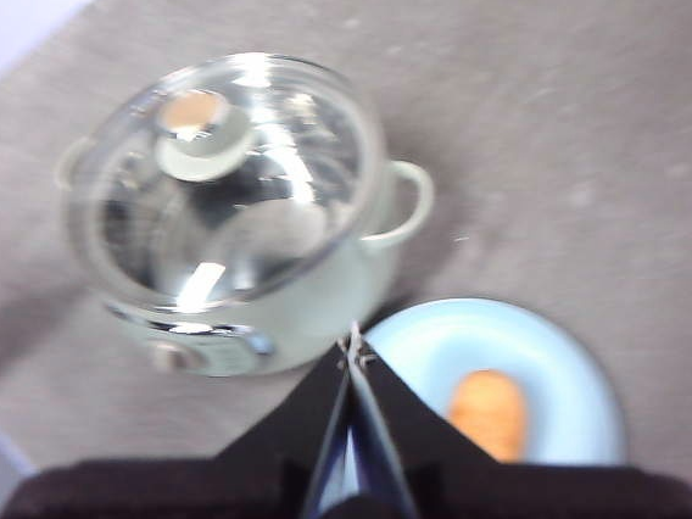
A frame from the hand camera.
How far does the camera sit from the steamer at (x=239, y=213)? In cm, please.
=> Maybe 53.3 centimeters.
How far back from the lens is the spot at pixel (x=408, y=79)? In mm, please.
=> Approximately 615 millimeters.
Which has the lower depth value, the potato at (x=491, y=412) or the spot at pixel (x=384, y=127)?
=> Looks like the potato at (x=491, y=412).
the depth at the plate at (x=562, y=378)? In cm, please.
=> 40.7 centimeters, roughly.
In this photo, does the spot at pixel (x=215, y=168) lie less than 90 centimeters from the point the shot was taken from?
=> yes
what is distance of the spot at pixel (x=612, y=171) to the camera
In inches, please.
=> Close to 19.8 inches.
